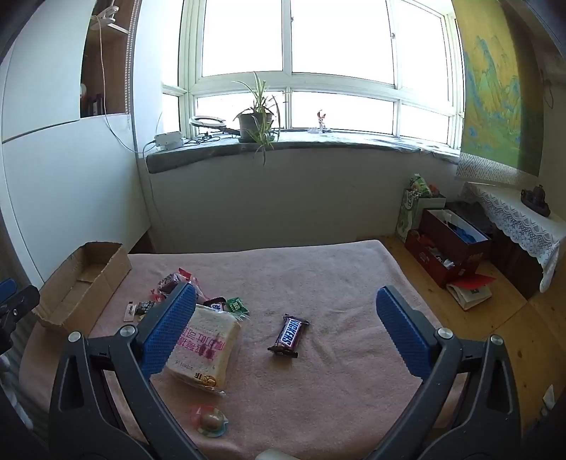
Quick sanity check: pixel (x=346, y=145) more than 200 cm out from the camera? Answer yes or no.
no
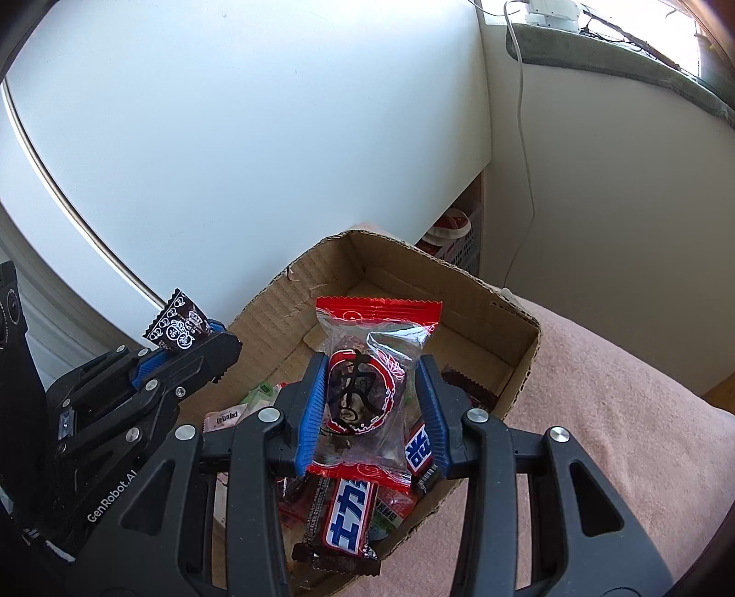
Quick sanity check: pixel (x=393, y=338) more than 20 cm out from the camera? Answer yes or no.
no
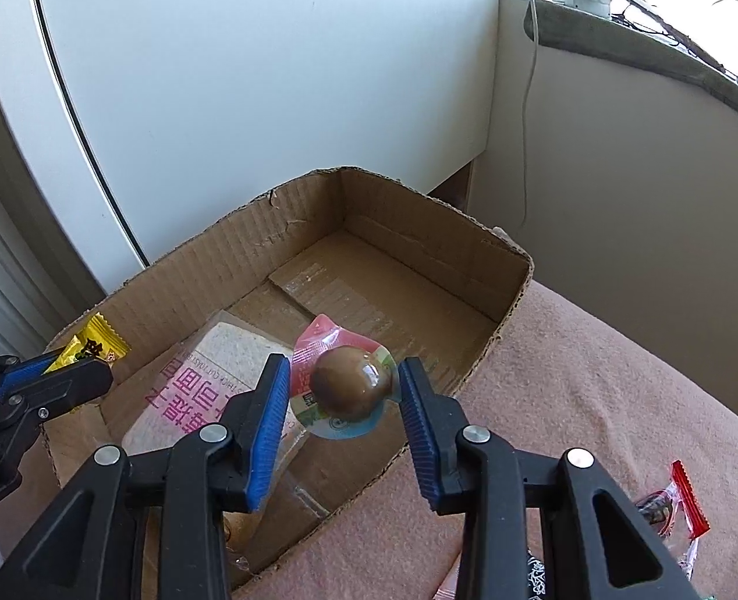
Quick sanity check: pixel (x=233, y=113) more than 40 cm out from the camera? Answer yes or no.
no
